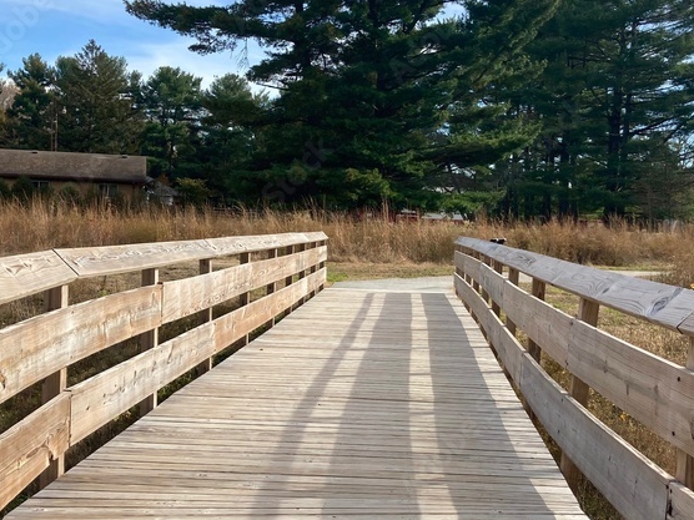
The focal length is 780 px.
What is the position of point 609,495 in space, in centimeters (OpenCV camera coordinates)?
(103, 93, 301)

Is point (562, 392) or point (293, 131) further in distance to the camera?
point (293, 131)

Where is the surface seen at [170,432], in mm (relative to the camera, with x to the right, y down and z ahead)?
(-915, 894, 4068)

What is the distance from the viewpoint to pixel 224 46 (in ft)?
88.9

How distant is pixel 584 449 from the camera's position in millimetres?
3328

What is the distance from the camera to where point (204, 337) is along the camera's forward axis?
5352 mm

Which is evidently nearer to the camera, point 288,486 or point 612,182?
point 288,486

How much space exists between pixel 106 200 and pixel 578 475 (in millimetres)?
19930

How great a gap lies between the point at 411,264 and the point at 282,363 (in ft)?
42.6

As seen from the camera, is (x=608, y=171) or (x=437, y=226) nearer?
(x=437, y=226)

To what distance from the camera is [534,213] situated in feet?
130

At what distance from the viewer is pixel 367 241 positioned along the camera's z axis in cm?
1956

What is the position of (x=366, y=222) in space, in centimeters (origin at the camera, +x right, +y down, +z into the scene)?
(51, -97, 2017)

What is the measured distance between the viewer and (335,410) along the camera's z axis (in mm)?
4704

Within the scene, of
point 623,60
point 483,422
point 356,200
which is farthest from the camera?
point 623,60

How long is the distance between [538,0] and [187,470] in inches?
1062

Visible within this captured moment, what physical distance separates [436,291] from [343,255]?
6.23m

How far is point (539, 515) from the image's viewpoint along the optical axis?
3068mm

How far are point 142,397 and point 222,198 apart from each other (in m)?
28.4

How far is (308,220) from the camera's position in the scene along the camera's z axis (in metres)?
19.6

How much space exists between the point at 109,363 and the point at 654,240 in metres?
16.4

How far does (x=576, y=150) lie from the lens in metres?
34.9

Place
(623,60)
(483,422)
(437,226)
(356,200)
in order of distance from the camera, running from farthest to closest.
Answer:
(623,60) → (356,200) → (437,226) → (483,422)
